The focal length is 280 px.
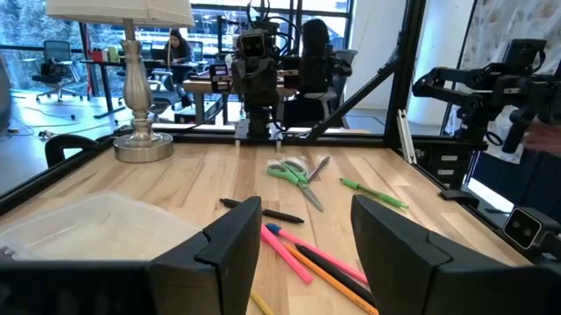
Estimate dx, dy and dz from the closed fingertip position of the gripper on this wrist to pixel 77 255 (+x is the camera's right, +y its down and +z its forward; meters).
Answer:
(-0.252, 0.094, 0.222)

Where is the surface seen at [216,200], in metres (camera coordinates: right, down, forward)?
(-0.111, 0.067, 0.474)

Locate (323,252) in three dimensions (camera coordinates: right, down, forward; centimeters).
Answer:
(5.2, 11.6, 35.9)

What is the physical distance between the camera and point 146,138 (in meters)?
0.63

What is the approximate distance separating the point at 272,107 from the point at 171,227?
1.458ft

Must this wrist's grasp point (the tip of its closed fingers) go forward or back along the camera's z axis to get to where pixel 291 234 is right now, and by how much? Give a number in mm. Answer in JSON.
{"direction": "forward", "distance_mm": 286}

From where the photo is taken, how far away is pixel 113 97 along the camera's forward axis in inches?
167.46

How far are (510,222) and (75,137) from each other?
813mm

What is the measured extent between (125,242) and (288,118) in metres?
0.50

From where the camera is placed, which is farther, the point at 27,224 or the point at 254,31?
the point at 254,31

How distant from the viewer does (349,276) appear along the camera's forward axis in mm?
327

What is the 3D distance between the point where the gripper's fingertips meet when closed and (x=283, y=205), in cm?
36.6

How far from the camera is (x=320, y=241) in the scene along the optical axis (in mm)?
385

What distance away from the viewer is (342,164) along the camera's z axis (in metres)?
0.65

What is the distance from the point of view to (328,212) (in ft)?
1.50

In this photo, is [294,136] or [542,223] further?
[294,136]

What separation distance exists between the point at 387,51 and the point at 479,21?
125.0 cm

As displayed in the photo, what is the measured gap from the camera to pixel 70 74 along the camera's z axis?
4306 millimetres

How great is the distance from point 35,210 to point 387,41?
467.6 centimetres

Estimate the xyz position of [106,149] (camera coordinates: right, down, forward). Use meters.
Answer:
(-0.416, -0.027, 0.666)

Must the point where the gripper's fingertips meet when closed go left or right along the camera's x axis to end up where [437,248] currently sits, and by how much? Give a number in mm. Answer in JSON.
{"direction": "right", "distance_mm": 25}

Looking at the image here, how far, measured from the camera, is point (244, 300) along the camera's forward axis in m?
0.08

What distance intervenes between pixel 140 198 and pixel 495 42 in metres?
3.82

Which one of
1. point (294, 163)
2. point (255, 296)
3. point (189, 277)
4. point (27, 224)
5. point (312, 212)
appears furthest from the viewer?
point (294, 163)

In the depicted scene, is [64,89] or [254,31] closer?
[254,31]

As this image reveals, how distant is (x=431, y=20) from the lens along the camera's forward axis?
381.5cm

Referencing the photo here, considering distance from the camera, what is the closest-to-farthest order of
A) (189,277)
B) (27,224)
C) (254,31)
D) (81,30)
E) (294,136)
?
(189,277)
(27,224)
(254,31)
(294,136)
(81,30)
